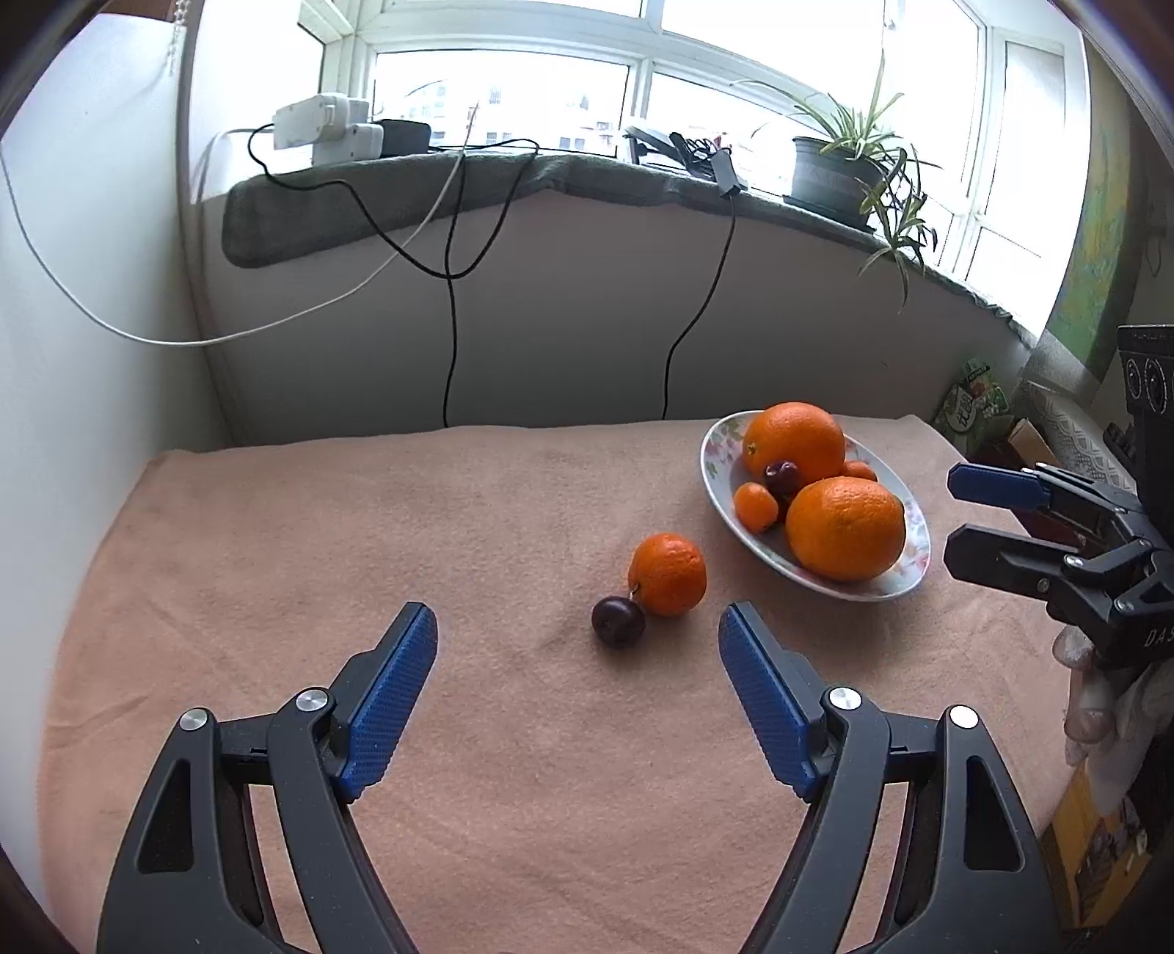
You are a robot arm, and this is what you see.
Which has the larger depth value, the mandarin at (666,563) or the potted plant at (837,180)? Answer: the potted plant
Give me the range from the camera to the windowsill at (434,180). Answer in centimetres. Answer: 30.5 centimetres
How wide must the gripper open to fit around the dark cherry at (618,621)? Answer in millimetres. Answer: 26 millimetres
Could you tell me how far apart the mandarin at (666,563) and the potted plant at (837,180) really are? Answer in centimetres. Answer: 58.6 centimetres
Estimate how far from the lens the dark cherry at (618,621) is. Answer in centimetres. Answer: 19.9 centimetres
